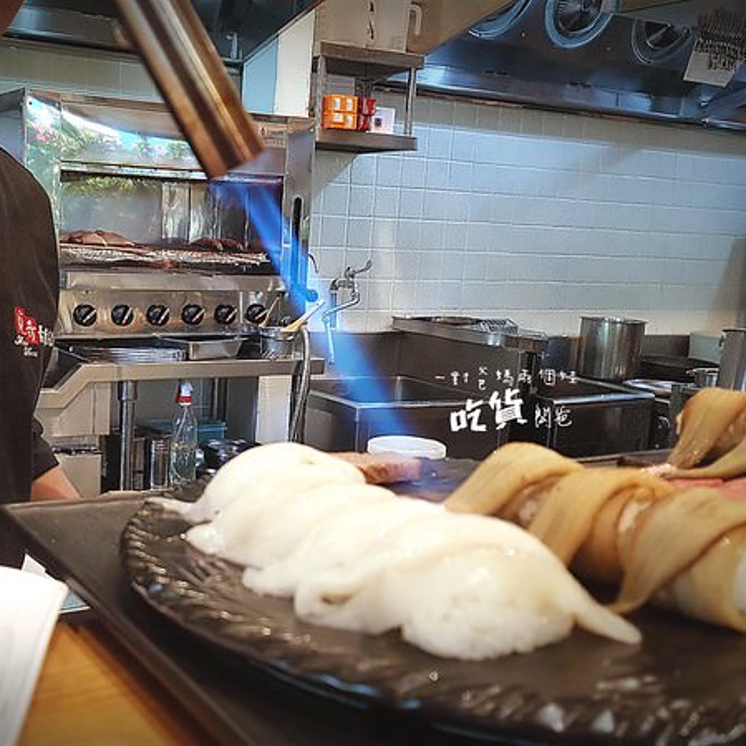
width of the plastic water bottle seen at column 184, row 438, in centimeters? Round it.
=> 6 centimeters
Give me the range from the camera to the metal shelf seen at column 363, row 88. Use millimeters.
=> 3524 millimeters
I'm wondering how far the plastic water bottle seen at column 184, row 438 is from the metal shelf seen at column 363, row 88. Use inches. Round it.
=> 42 inches
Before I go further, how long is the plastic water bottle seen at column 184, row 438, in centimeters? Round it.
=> 23 centimeters
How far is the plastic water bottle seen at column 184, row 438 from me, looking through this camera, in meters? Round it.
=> 3.14 meters
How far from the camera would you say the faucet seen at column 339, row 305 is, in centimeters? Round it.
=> 367 centimeters
